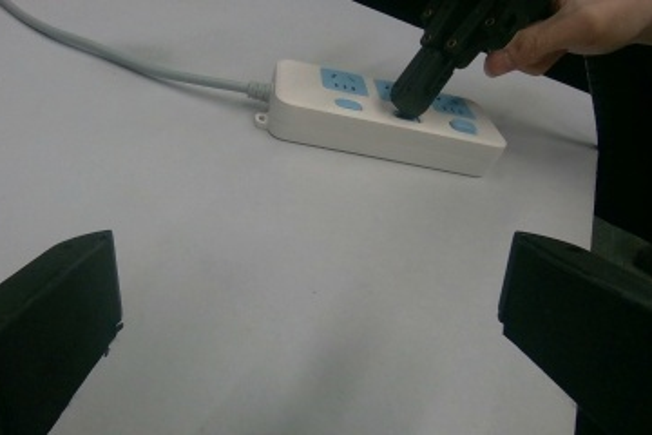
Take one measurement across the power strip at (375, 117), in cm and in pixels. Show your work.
Actual span ≈ 16.4 cm
Endpoints: (271, 96), (503, 143)
Span in pixels = √((503 - 271)² + (143 - 96)²) = 237 px
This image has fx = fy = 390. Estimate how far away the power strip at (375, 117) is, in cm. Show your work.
Depth = focal length × actual span / span in pixels = 390 × 16.4 / 237 = 27.0 cm
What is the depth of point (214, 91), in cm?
30.0
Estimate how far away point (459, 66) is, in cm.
25.5
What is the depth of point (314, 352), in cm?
16.4
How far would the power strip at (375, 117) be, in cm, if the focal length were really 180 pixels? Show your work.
Depth = focal length × actual span / span in pixels = 180 × 16.4 / 237 = 12.5 cm
